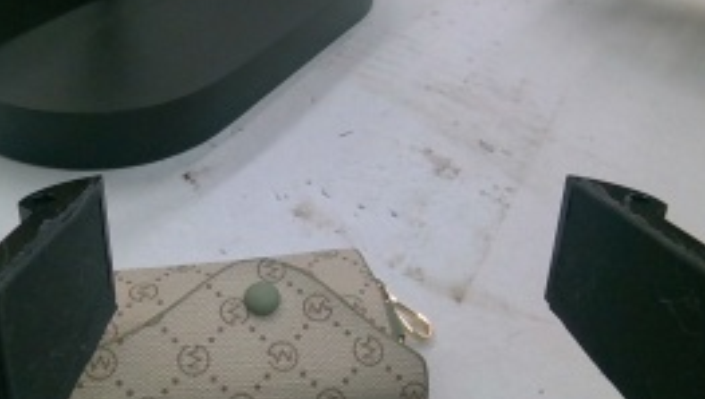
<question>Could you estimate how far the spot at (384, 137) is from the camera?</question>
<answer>292 mm</answer>
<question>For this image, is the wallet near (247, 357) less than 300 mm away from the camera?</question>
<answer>yes</answer>
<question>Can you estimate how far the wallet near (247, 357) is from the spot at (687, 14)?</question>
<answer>469 mm</answer>
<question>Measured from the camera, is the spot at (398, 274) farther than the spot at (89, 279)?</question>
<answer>yes</answer>
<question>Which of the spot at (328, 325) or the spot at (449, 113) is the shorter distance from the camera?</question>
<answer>the spot at (328, 325)</answer>
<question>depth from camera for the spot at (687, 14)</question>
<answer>481 mm</answer>
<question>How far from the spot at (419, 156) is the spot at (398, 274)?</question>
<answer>78 mm</answer>
